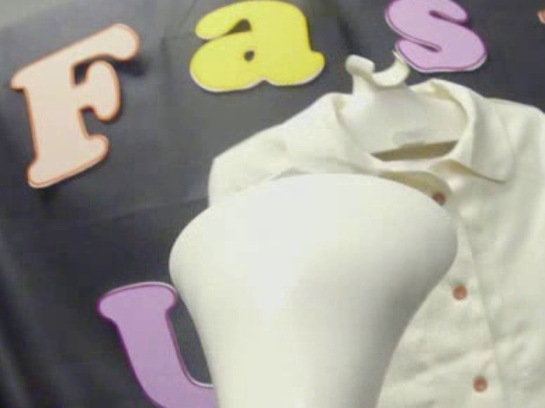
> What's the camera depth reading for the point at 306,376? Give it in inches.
About 4 in.
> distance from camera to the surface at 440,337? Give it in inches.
About 15 in.
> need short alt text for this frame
Smooth white object before dark lettered backdrop
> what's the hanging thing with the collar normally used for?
wearing on the upper body
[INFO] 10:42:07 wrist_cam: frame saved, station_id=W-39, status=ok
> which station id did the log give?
The station id is W-39.
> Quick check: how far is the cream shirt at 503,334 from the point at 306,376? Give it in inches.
About 14 in.
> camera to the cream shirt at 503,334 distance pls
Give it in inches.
About 15 in.
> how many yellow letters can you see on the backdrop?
There is one yellow letter.
